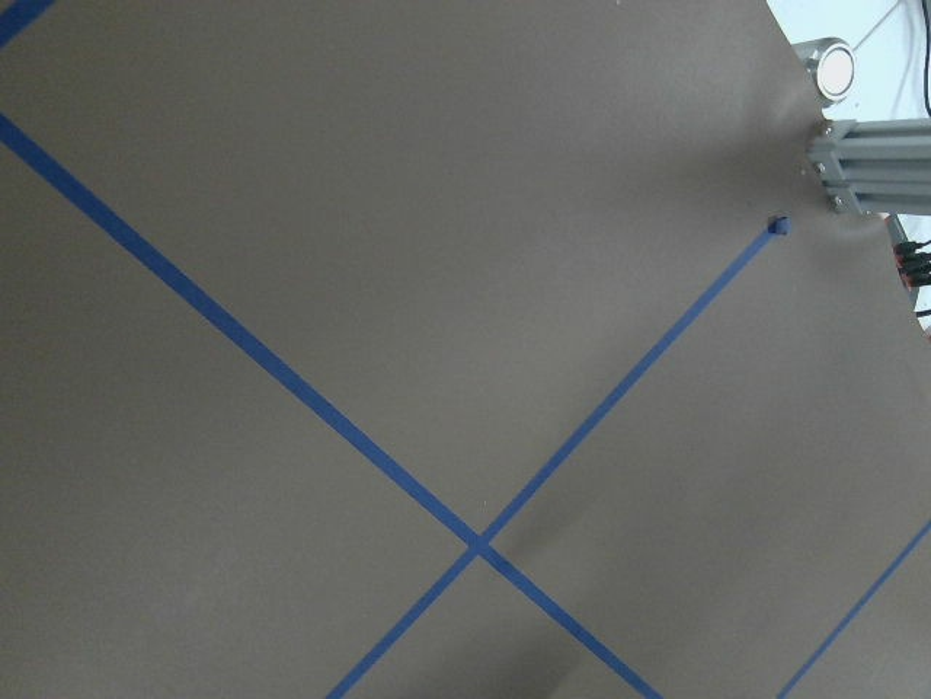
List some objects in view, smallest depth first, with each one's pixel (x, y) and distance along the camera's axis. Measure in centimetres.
small blue cube: [780, 226]; 50.6 cm
silver metal cylinder: [829, 61]; 55.7 cm

